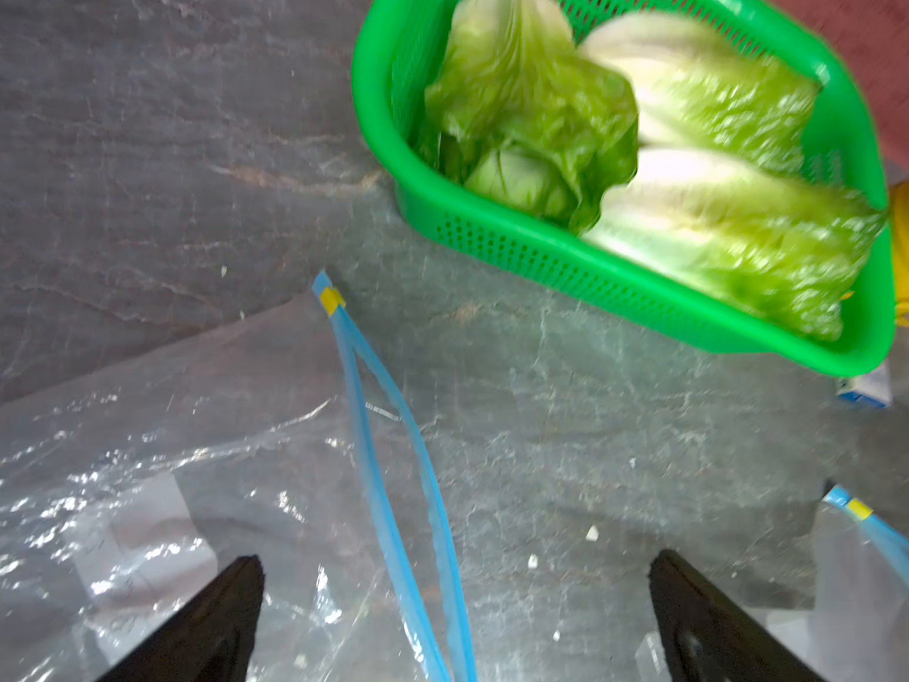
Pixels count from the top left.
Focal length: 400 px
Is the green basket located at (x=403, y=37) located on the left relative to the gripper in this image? yep
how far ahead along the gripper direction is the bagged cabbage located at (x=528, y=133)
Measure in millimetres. 159
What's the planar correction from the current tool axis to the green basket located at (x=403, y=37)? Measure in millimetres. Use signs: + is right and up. (-28, 132)
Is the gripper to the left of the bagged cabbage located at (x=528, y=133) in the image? yep
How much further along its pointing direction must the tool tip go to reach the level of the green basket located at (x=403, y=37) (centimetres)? 19.8
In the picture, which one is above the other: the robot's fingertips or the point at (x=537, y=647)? the robot's fingertips
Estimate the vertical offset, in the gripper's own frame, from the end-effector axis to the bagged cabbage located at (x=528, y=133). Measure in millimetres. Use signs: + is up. 89
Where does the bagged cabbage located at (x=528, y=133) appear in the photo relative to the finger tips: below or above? above
